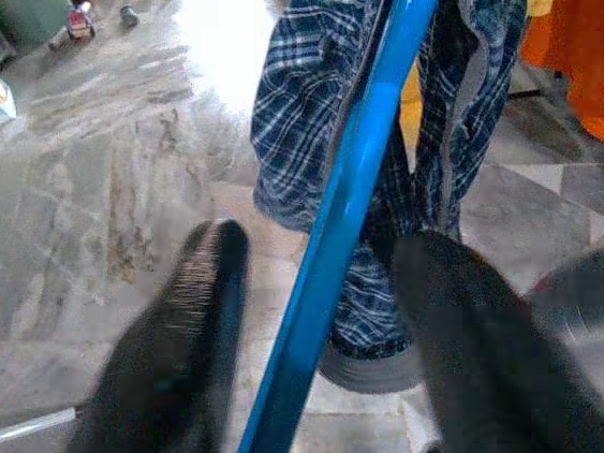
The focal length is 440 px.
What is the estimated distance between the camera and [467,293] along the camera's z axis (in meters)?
0.07

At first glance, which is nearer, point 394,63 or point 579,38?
point 394,63

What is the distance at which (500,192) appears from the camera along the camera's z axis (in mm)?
1051

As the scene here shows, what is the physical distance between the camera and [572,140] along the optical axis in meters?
1.12

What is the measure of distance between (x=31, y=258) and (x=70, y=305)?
9.05 inches

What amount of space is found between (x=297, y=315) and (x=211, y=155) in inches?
49.31

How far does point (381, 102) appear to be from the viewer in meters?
0.12

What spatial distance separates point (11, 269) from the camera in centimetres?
112.6

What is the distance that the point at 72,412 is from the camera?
0.84 m

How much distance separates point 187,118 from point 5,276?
70.4cm

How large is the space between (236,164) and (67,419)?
2.419ft

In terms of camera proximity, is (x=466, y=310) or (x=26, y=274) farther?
(x=26, y=274)

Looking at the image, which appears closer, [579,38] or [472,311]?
[472,311]

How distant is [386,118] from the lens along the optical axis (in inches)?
4.66

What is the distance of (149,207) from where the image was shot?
1193 millimetres

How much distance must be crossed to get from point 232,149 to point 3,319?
726mm

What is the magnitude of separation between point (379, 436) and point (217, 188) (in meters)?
0.74

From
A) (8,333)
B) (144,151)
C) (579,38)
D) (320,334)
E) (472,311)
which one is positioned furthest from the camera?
(144,151)

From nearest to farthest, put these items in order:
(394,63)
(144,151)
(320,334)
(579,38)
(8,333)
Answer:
(320,334) < (394,63) < (579,38) < (8,333) < (144,151)

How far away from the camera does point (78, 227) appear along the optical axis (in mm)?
1189

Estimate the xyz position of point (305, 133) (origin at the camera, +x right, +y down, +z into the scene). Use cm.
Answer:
(0.2, -5.8, 27.3)

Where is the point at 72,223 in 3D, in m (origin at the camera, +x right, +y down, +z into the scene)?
(-0.636, -0.008, 1.199)

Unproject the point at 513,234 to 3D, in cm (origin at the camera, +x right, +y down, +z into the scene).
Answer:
(46.5, 1.7, 97.1)
